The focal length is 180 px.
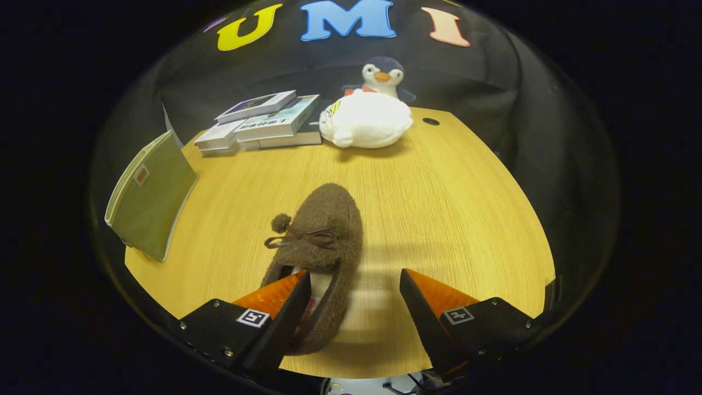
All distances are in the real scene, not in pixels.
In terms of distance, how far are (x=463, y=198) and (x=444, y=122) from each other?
1.147ft

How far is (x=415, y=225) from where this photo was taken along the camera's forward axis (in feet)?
0.82

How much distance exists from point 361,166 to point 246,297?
0.967 ft

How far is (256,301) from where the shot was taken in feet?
0.28

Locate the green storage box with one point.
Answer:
(150, 197)

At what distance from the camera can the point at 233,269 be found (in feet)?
0.68

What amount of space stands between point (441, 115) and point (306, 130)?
45.9 cm

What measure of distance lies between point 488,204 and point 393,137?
0.23m

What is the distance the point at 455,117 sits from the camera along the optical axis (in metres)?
0.51

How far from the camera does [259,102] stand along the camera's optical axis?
0.40 metres

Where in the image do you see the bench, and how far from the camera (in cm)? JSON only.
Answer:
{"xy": [438, 208], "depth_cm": 26.5}

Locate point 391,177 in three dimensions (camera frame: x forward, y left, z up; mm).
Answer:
(308, -63, 54)

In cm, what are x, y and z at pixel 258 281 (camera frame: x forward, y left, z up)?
(19.7, 13.2, -12.0)

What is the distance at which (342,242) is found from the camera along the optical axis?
17.3 centimetres

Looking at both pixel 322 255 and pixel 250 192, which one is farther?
pixel 250 192

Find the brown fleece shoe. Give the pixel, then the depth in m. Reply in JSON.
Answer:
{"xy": [323, 247], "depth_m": 0.161}

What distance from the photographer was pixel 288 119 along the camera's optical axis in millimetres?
333

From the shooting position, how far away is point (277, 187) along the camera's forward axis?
0.984 ft

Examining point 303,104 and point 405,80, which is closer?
point 303,104
